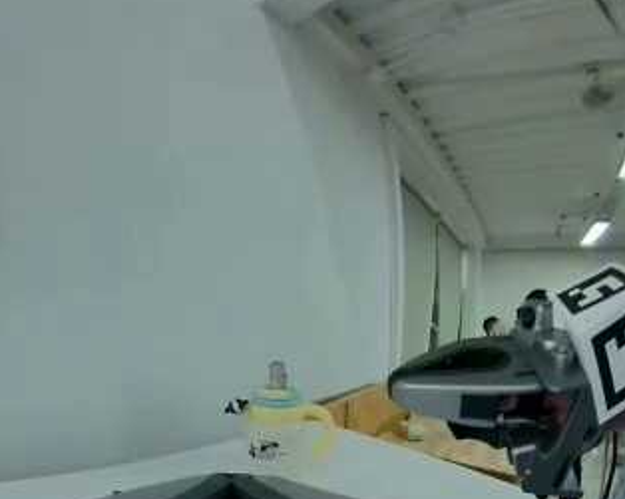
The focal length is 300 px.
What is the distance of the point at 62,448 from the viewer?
382mm

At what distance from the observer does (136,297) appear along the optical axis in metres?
0.602

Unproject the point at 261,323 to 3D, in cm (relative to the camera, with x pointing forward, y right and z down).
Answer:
(92.4, -15.5, 23.0)

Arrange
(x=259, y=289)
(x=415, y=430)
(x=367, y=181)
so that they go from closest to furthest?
1. (x=259, y=289)
2. (x=415, y=430)
3. (x=367, y=181)

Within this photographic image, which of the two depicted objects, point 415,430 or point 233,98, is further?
point 415,430

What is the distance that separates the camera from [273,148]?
3.595 feet

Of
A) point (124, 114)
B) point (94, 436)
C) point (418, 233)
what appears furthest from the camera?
point (418, 233)

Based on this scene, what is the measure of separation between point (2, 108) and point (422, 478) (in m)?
1.151

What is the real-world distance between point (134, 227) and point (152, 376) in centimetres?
36.7

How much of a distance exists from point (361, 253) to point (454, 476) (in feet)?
3.697

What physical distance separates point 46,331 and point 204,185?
0.557m

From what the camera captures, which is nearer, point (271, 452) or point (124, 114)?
point (271, 452)

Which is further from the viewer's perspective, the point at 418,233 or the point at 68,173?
the point at 418,233

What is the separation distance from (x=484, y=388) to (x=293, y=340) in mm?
909

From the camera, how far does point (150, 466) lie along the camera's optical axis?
41.8cm

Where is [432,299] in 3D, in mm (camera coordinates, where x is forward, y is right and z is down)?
(3363, 1337, 499)

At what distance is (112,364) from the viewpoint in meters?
0.522

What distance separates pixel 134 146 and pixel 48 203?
10.26 inches

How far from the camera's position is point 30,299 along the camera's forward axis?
1.356ft

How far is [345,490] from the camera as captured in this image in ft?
1.432

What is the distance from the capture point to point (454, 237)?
4.418 meters

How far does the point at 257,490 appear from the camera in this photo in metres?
0.076

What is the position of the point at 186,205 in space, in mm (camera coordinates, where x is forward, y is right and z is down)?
(761, -324, -128)
